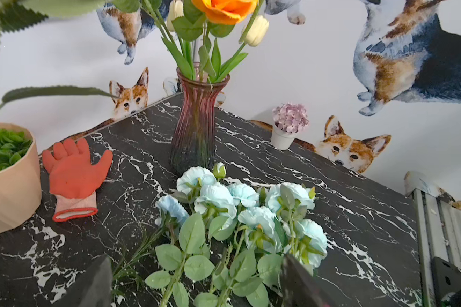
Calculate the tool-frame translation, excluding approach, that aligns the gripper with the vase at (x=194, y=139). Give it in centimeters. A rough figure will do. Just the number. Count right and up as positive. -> [-1, -13]
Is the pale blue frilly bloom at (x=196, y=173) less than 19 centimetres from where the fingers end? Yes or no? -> No
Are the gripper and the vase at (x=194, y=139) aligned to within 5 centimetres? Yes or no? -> No
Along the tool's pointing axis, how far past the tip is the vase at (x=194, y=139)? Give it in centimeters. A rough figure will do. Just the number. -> 34
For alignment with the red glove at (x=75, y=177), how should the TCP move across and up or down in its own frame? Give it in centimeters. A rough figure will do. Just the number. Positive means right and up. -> [-23, -18]
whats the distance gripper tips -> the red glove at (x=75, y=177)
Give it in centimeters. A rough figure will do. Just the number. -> 42
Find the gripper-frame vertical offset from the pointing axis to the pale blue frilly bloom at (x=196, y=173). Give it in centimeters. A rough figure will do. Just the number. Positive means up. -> -17
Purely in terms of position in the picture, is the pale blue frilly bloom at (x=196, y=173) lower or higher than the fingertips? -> Higher
